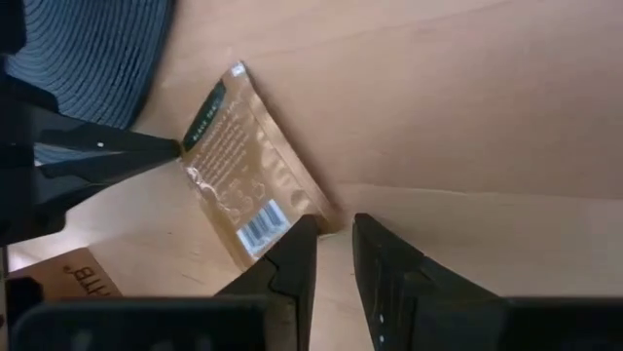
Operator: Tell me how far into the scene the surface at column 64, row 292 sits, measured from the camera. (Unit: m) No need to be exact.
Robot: About 0.20 m from the camera.
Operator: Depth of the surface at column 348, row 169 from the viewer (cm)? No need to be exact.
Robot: It's about 10 cm away.
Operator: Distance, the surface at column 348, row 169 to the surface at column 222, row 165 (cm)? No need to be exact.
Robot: ~6 cm
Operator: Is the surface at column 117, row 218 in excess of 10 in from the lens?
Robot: no
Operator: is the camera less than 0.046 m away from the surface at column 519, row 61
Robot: no
